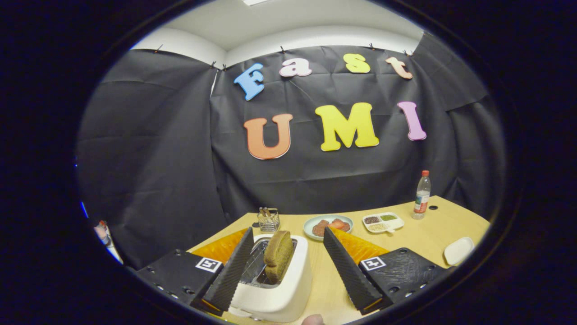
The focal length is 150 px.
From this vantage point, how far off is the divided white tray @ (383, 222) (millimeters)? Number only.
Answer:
458
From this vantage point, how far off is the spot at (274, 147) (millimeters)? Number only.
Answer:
867
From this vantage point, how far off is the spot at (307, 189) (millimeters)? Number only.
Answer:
832
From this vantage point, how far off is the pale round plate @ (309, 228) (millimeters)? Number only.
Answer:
547
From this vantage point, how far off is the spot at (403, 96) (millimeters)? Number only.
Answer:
652
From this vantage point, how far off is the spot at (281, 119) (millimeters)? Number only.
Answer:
861
